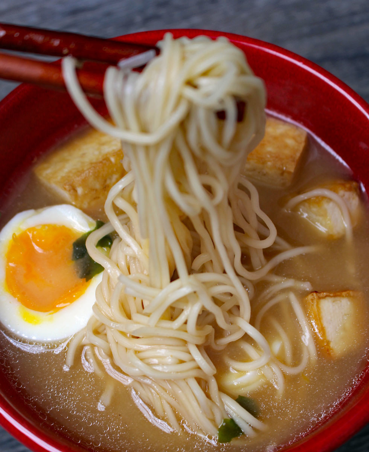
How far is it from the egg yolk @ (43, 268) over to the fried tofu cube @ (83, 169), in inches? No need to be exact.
2
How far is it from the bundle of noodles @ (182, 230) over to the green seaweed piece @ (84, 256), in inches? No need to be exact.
2
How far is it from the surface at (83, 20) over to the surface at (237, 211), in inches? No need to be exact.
7
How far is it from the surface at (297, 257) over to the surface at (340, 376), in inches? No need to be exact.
2
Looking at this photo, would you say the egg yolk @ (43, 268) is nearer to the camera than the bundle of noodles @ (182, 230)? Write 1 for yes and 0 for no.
0
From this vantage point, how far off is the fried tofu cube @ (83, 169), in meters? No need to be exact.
0.30
